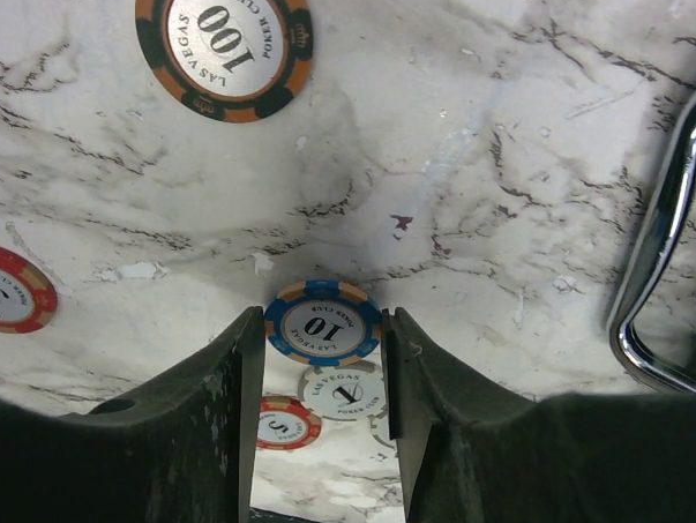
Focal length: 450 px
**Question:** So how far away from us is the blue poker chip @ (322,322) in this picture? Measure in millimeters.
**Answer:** approximately 149 millimeters

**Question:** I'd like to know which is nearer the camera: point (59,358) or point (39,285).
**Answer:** point (39,285)

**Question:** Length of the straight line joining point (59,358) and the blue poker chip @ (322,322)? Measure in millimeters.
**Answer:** approximately 111 millimeters

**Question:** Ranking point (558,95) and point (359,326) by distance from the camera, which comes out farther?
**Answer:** point (359,326)

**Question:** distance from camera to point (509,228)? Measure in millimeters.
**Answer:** approximately 139 millimeters

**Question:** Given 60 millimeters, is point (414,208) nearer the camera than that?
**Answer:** no

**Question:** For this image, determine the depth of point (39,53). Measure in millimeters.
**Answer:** approximately 107 millimeters

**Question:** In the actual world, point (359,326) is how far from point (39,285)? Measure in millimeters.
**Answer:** approximately 109 millimeters

